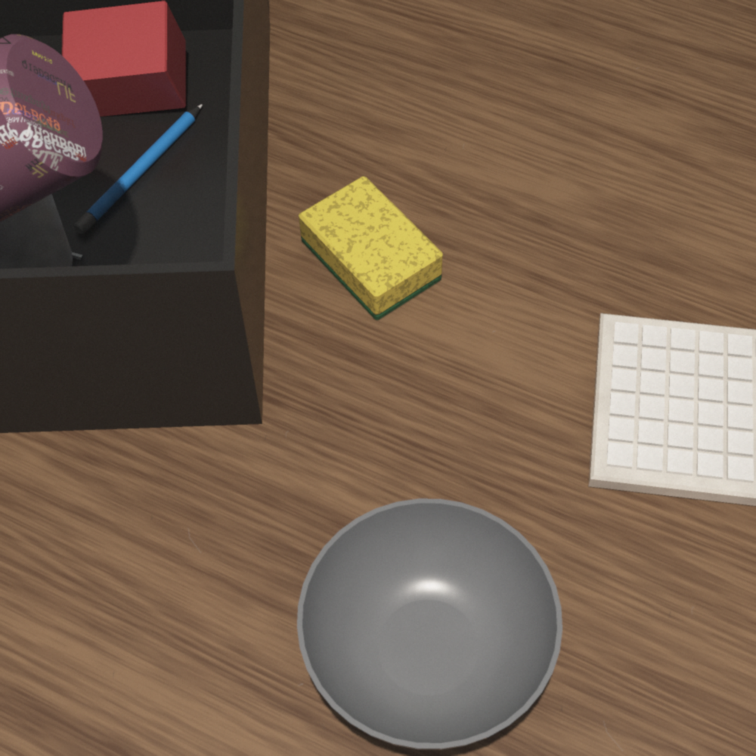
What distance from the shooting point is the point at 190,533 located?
0.834 m

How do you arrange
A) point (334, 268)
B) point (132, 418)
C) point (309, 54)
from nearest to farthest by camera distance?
point (132, 418), point (334, 268), point (309, 54)

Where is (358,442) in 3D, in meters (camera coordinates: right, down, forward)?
(-0.013, 0.043, 0.867)

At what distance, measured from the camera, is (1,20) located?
3.472ft

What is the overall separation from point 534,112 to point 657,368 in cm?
25.8

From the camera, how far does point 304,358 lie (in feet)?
2.964

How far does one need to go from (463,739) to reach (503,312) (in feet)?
1.062

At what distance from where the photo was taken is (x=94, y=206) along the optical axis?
3.158 ft

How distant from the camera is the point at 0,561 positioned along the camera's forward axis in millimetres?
826

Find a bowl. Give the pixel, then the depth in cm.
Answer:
[429,624], 79.4 cm

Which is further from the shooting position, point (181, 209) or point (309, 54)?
point (309, 54)

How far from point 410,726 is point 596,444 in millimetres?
221

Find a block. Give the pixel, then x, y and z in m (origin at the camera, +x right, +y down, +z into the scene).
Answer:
(128,57), at (-0.185, -0.237, 0.970)

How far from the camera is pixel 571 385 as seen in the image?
2.914ft

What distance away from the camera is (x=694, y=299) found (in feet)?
3.032

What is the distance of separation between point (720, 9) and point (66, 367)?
0.621 metres

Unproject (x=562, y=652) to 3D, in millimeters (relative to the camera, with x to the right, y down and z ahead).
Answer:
(110, 165, 787)

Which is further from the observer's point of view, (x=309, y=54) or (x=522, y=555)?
(x=309, y=54)

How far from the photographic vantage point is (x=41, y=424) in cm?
86.8
